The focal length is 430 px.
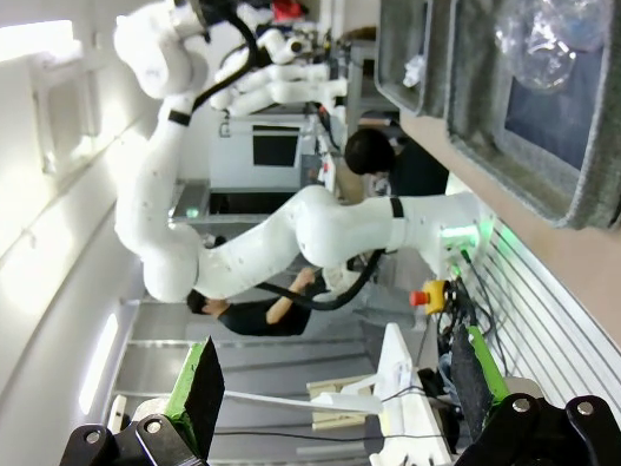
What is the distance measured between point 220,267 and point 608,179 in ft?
2.25

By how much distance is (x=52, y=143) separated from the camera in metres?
2.37

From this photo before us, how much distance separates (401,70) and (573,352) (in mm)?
645

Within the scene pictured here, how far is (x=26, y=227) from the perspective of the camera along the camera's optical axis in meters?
2.11

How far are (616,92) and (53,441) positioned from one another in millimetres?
3021

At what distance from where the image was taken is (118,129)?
3.46 m

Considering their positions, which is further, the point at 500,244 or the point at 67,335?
the point at 67,335

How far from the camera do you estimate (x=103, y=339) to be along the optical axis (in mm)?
3107

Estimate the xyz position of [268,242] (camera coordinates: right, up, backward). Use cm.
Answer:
(-8.3, -1.8, -83.8)

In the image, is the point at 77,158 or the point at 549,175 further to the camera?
the point at 77,158

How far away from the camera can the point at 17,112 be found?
1939 millimetres

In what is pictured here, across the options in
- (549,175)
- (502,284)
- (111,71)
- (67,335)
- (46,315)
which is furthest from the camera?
(111,71)

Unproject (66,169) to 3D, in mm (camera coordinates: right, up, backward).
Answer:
(-1653, 427, -2591)

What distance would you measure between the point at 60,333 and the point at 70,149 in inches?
49.06

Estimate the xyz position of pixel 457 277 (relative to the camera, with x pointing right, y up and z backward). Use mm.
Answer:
(324, -99, -914)

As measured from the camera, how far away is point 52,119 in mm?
2352

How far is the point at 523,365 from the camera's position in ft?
2.33

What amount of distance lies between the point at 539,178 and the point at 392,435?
880 millimetres

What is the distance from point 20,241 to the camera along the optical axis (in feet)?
6.69

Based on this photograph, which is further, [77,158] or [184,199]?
[184,199]

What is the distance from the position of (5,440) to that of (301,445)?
82.49 inches

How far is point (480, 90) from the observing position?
0.53 meters

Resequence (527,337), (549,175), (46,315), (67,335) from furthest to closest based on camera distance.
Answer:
(67,335) → (46,315) → (527,337) → (549,175)
